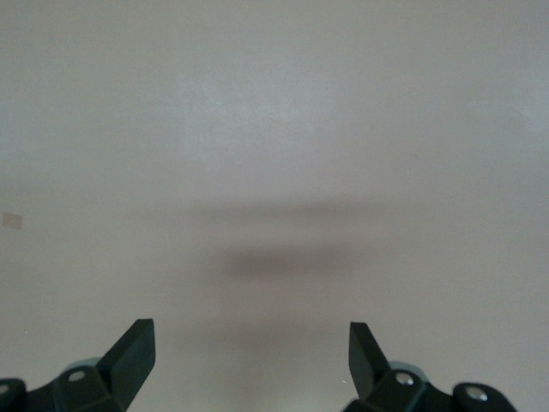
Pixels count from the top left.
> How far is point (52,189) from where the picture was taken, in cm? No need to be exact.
52 cm
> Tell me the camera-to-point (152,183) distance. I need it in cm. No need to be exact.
53 cm
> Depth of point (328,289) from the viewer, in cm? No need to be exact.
56 cm
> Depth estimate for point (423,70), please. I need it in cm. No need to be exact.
51 cm
